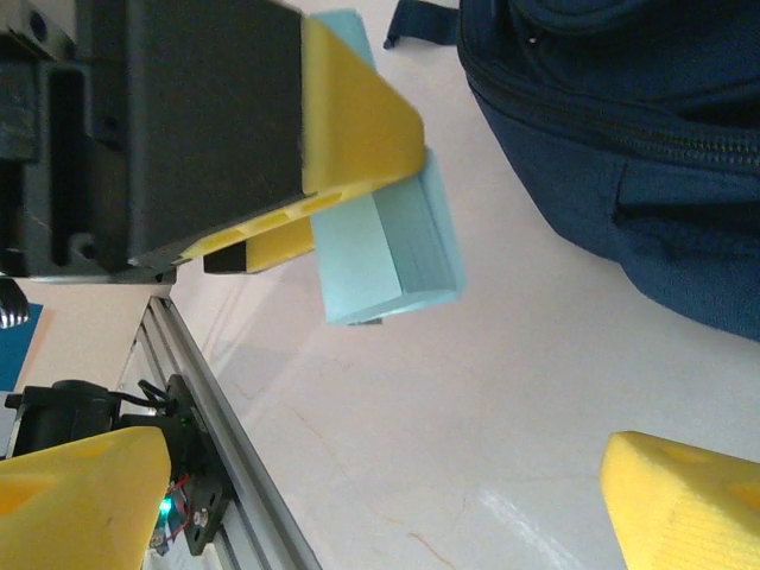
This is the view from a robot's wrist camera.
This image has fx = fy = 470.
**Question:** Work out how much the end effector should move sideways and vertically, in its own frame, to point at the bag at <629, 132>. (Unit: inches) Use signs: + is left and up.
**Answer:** -2.7, 2.1

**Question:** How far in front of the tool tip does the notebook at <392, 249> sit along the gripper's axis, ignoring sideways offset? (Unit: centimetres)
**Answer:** 3.0

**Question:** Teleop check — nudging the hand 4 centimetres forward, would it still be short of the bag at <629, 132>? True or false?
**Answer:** true

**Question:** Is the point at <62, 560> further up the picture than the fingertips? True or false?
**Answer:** false

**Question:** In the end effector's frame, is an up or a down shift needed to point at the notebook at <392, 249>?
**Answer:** up

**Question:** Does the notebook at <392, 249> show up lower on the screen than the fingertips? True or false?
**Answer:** false

